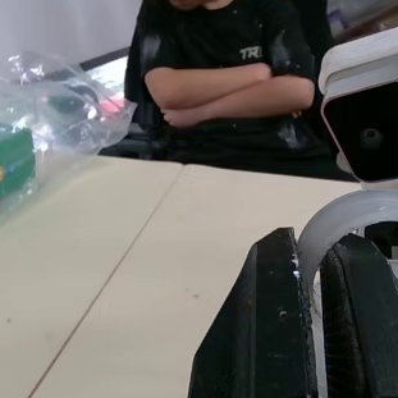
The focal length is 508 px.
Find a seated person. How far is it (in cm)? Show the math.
Location: (218, 50)
Opposite edges: (142, 66), (298, 22)
Size in the image = sqrt((298 - 142)^2 + (66 - 22)^2) = 162 px
True size: about 35.7 cm
Depth = focal length * true size / size in the image = 508 * 35.7 / 162 = 111.9 cm
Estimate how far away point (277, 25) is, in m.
1.092
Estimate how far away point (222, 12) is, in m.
1.078
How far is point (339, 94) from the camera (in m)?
0.160
